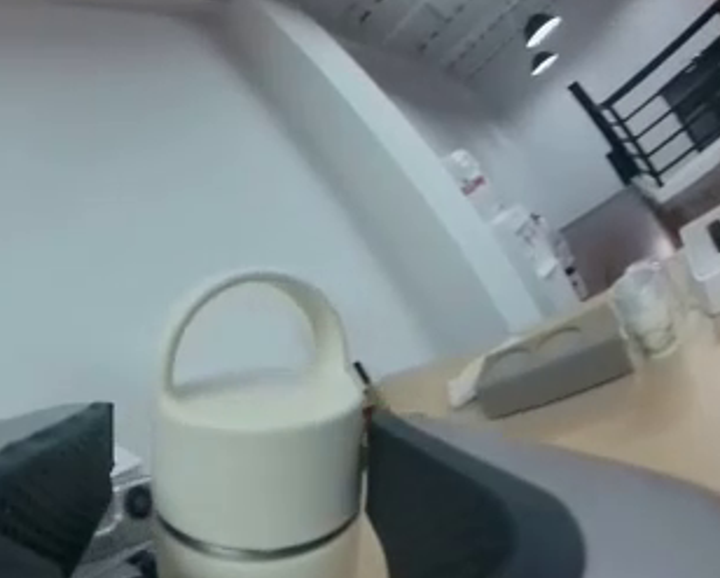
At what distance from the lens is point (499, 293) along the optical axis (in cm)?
149.0

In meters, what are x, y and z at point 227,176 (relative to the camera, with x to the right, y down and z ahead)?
(-0.405, -0.357, 1.028)

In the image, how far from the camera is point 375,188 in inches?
56.75

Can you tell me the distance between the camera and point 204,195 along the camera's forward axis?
0.929 metres

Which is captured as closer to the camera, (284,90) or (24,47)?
(24,47)

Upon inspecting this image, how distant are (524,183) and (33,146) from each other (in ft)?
18.210

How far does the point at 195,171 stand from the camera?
935 millimetres

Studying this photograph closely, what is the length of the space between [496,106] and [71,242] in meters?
6.137

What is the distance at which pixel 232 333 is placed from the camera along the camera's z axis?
830 millimetres

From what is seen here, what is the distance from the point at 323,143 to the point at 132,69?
0.840 metres

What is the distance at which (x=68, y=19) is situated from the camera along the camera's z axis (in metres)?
0.760

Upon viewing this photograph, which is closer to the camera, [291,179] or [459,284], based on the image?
[291,179]

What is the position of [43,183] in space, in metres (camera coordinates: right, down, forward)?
(-0.716, -0.235, 0.570)

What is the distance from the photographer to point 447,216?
57.80 inches

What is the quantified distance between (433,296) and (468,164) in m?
0.919

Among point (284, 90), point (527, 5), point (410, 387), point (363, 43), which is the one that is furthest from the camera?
point (527, 5)

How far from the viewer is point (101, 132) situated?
28.98 inches
